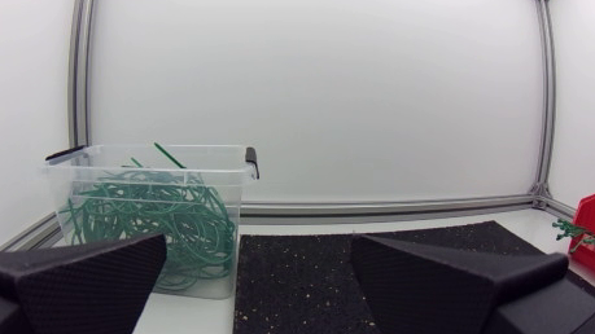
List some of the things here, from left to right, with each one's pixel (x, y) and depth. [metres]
clear plastic bin: [189, 194], 0.303 m
green cable: [197, 228], 0.319 m

